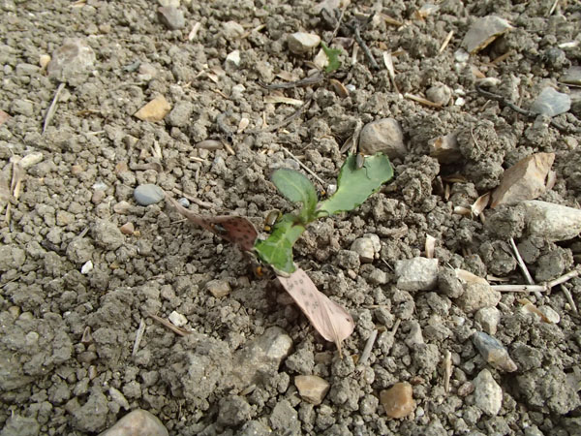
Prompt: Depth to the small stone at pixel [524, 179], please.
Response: 8.1 in

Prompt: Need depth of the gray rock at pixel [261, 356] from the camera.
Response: 6.9 in

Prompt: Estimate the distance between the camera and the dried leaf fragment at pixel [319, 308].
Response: 7.0 in

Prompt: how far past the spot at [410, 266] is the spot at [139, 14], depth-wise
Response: 3.2 in

